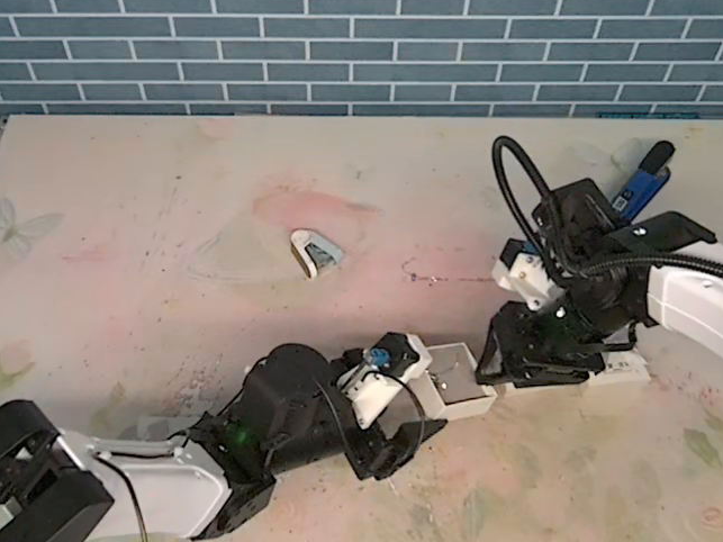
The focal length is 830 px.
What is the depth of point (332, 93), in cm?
124.1
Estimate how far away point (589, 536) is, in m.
0.861
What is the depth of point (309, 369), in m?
0.699
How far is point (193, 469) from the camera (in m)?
0.622
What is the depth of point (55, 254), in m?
1.083
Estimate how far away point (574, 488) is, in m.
0.892
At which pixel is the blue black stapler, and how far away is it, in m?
(652, 174), 1.119 m
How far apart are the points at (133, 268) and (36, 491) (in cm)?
57.6
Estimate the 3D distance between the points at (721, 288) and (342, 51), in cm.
70.6
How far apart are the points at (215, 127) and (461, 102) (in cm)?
37.5
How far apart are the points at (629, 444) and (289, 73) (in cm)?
67.1
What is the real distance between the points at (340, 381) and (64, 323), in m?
0.410
